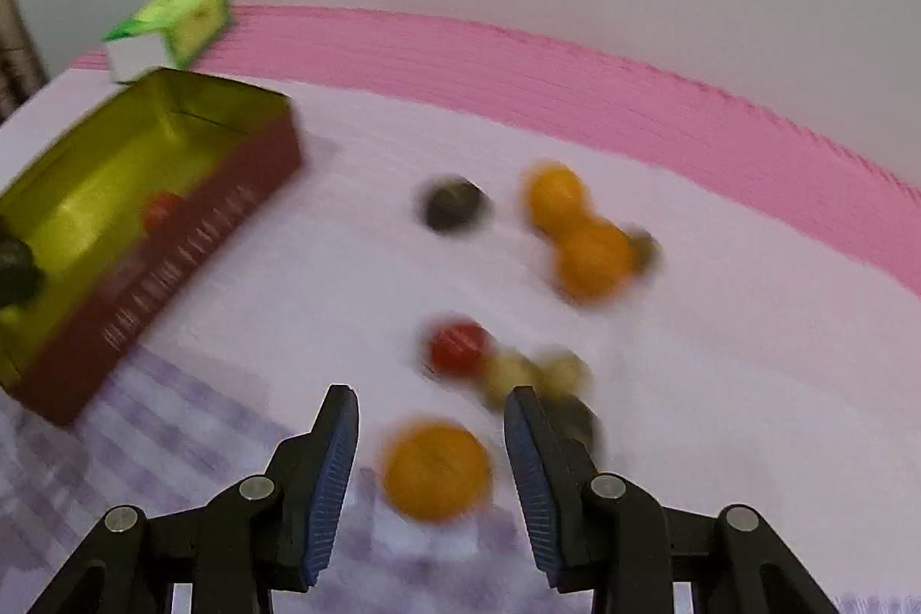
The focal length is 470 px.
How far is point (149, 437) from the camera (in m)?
0.188
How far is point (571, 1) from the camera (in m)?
0.363
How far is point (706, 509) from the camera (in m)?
0.165
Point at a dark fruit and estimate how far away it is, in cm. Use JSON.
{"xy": [452, 205], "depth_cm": 24.8}
